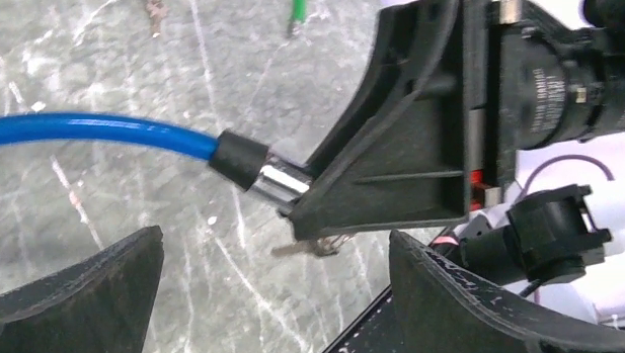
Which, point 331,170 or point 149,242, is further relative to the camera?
point 331,170

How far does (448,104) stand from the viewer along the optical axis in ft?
0.629

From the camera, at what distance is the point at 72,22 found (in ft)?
1.090

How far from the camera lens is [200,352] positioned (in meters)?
0.281

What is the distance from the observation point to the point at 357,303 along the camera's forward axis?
1.283 feet

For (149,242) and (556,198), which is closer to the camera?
(149,242)

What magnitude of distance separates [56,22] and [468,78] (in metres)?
0.303

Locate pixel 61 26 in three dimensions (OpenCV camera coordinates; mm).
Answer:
(-191, -114, 325)

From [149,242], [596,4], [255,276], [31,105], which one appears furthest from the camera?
[255,276]

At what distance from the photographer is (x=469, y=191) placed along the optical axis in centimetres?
19.6

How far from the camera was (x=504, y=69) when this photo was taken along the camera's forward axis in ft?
0.602

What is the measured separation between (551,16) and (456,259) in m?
0.351

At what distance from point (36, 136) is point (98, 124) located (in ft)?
0.084

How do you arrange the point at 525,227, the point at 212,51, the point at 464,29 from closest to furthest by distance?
the point at 464,29 < the point at 212,51 < the point at 525,227

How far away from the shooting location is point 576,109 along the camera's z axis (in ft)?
0.687

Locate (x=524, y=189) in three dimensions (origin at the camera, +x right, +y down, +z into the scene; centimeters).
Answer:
(35.0, 2.2, 73.8)

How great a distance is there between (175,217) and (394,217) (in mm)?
177

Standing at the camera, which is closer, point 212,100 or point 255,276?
point 255,276

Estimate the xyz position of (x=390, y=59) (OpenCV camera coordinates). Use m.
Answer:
(0.038, -0.057, 0.215)

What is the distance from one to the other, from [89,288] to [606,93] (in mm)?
231

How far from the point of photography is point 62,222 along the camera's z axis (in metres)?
0.263

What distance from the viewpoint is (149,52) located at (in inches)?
14.51

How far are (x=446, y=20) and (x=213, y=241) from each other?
0.740 ft
